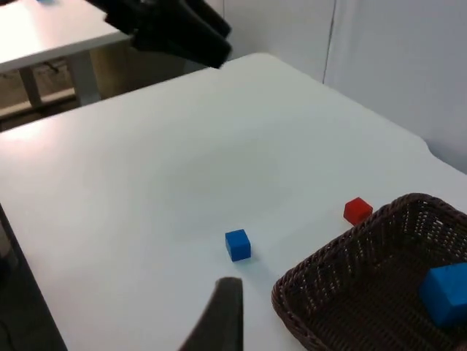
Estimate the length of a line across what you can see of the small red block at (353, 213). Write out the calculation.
Physical size: about 3.6 cm
Edge pixels: (347, 220), (365, 202)
Size in the image = sqrt((365 - 347)^2 + (220 - 202)^2) = 25 px
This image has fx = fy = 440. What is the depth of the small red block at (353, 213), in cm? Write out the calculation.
Distance from the camera = focal length * physical size / size in the image = 440 * 3.6 / 25 = 63.4 cm
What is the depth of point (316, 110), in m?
0.905
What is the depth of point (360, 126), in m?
0.860
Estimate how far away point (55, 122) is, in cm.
86.4
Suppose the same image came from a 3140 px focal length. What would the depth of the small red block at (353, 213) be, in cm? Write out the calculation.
Distance from the camera = focal length * physical size / size in the image = 3140 * 3.6 / 25 = 452.2 cm
